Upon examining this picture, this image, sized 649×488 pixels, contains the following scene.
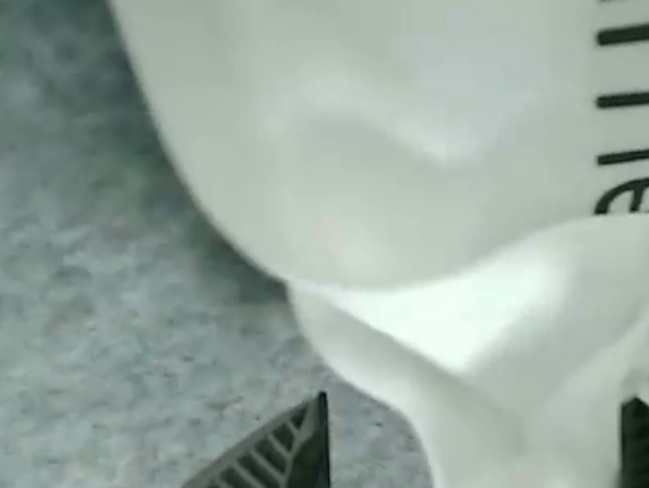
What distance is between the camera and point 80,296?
119mm

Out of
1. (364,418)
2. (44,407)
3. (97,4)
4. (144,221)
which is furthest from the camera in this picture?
(364,418)

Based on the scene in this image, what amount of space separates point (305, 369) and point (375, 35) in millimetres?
69

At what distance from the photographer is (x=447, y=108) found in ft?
0.35

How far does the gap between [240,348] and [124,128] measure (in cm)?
4.9

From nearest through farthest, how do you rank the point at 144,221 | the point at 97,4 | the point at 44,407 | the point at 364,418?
the point at 97,4
the point at 144,221
the point at 44,407
the point at 364,418

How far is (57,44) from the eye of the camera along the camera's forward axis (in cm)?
9.3

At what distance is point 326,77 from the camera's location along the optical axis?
0.10 m

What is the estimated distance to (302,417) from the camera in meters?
0.12

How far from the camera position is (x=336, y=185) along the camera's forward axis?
112 millimetres

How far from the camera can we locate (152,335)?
0.421 ft

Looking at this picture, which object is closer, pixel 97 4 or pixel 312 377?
pixel 97 4

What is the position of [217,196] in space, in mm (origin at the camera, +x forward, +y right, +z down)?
(109, -15, -7)

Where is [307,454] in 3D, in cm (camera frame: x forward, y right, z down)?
(11.2, -0.3, 3.2)

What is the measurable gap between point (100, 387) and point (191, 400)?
17 mm

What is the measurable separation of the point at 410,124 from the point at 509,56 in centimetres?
1.7

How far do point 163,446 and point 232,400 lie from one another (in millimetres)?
19

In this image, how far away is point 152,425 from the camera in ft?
0.48

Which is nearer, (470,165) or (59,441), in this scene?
(470,165)

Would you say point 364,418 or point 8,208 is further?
point 364,418

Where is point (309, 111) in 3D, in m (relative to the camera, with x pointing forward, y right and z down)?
(0.104, -0.002, -0.018)

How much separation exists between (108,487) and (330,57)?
10.5 centimetres

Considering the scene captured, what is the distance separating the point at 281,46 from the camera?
0.10 m
